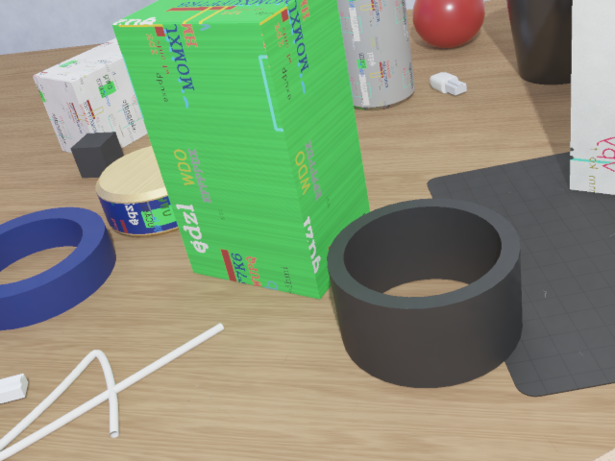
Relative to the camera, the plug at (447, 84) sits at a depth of 61.3 centimeters.
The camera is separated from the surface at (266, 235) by 40.1 centimeters.
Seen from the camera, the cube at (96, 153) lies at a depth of 59.0 centimeters.
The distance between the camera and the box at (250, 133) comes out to 36.4 centimeters.
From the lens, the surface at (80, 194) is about 58.3 centimeters away.
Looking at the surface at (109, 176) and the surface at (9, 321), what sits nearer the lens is the surface at (9, 321).
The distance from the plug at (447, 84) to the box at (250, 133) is 29.9 centimeters.
